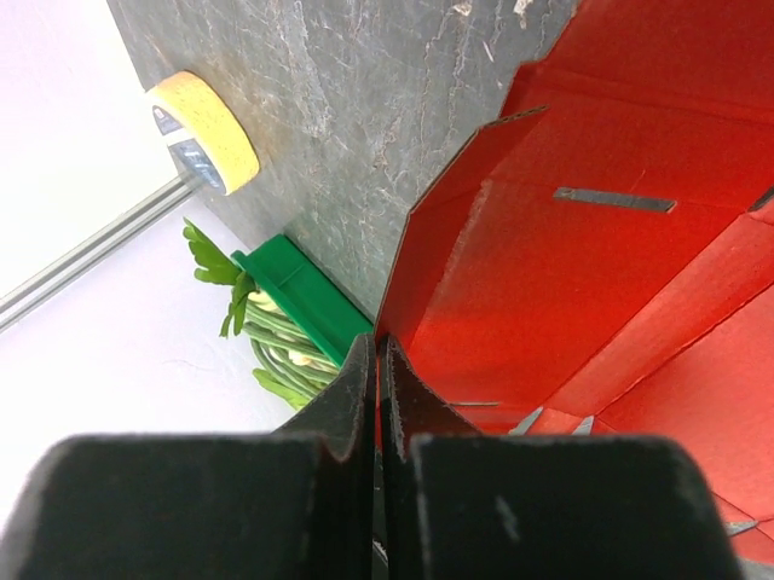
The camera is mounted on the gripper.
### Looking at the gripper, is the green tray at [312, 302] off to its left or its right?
left

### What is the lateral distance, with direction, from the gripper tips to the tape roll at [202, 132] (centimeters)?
left 14.4 centimeters

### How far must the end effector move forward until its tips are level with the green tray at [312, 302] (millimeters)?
about 235 millimeters

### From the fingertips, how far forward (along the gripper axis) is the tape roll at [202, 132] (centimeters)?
about 26.7 centimeters

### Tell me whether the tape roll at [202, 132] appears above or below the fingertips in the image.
above

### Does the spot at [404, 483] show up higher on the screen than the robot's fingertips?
no

